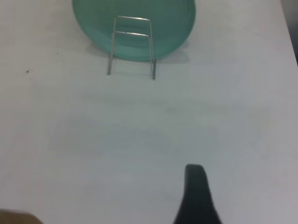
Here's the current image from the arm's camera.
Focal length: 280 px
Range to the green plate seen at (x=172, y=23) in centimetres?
53.3 cm
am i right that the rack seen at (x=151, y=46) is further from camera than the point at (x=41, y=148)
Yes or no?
yes
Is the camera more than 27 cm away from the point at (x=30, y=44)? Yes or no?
yes
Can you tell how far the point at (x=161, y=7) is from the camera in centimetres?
53.1 cm
